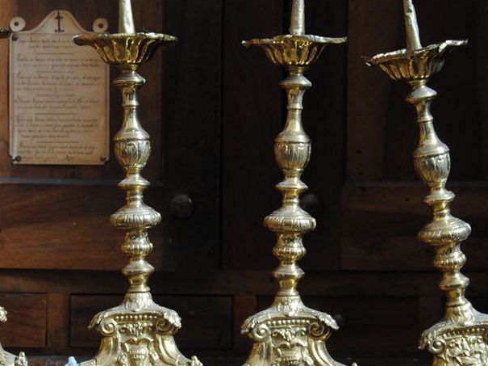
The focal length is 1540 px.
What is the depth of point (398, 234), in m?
2.08
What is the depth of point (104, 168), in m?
2.10
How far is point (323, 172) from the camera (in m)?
2.08
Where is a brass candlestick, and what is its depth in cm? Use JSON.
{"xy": [139, 317], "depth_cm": 174.5}
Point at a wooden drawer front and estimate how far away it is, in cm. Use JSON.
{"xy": [8, 334], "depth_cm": 209.9}
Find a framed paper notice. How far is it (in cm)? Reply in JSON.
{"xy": [57, 94], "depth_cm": 209.0}
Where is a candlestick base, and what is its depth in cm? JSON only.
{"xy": [136, 365], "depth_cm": 173.8}
